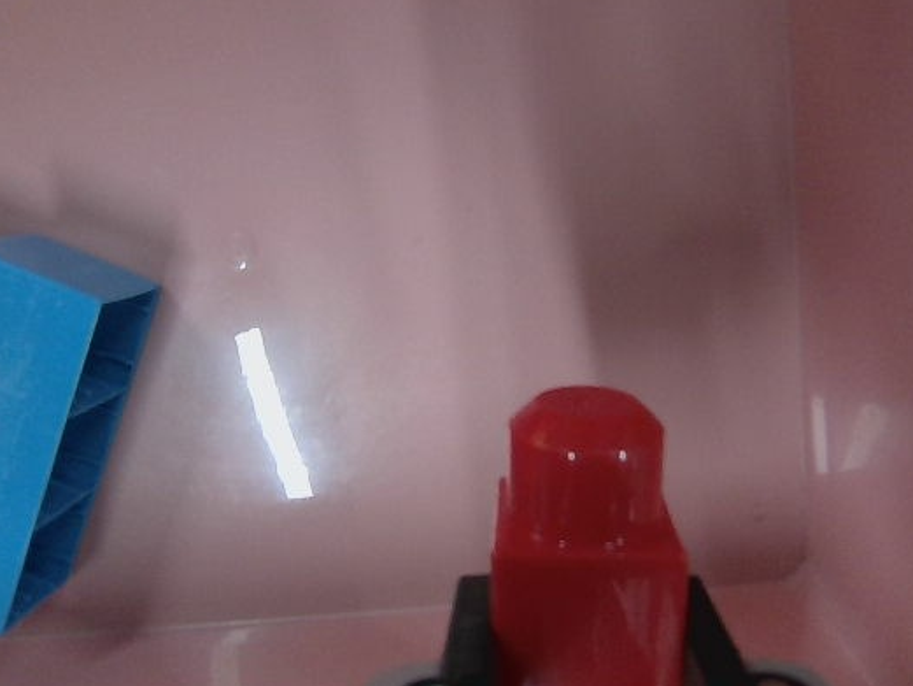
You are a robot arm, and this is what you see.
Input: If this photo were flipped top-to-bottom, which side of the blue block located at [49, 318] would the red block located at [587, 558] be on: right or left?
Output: Right
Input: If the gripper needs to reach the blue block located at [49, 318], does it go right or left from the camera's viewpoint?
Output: Left
